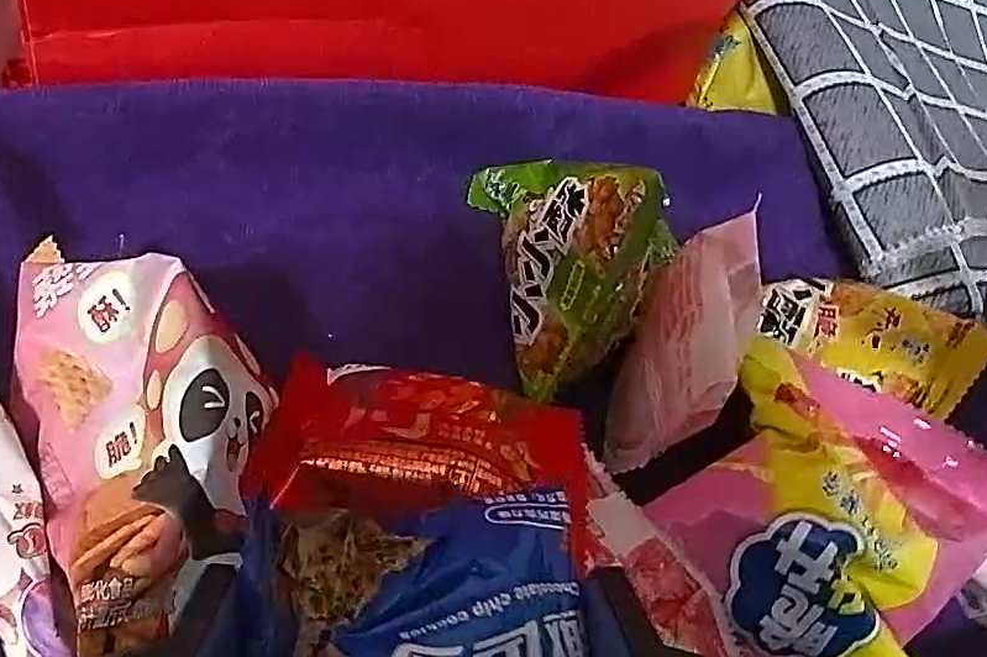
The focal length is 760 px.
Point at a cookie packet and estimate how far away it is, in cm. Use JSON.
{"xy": [588, 237], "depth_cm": 17.5}
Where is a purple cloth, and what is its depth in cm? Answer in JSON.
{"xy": [314, 209], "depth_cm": 21.2}
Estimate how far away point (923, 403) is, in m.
0.177
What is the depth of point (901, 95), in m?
0.243
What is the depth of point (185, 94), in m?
0.189
